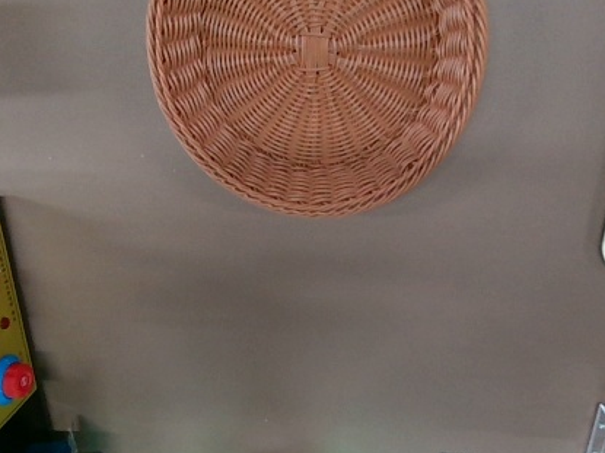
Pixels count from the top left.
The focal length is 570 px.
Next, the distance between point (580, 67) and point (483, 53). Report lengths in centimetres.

Just about 11.4 cm.

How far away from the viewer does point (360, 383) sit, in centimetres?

Depth: 67.1 cm.

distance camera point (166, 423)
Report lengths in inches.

28.9 in.

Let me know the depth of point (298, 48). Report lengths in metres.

The depth is 0.543 m.

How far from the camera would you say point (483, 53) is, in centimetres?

Close to 48.0 cm.

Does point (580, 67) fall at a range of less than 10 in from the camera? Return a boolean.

false

